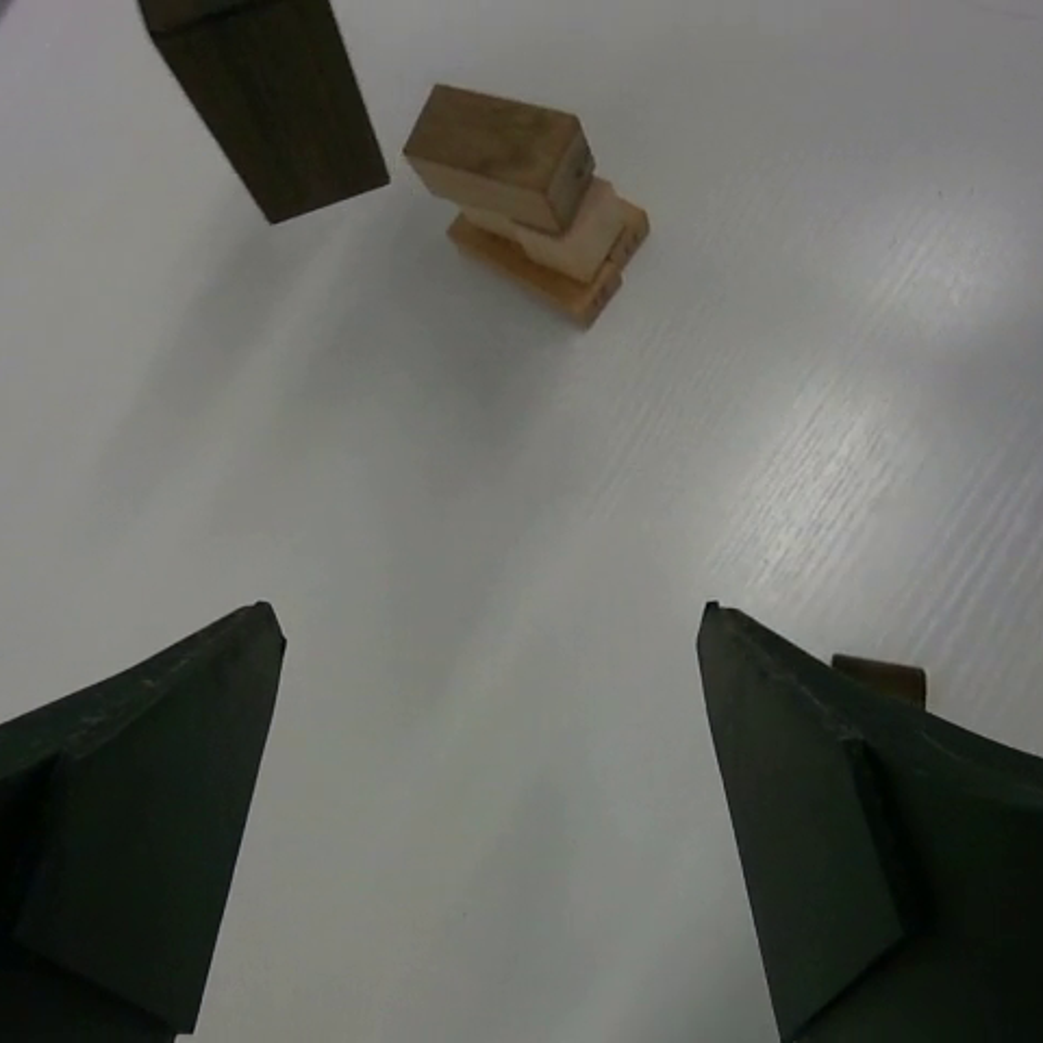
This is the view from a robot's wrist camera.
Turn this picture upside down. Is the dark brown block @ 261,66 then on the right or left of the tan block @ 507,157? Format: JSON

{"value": "right"}

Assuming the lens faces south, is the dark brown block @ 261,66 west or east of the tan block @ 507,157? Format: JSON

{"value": "east"}

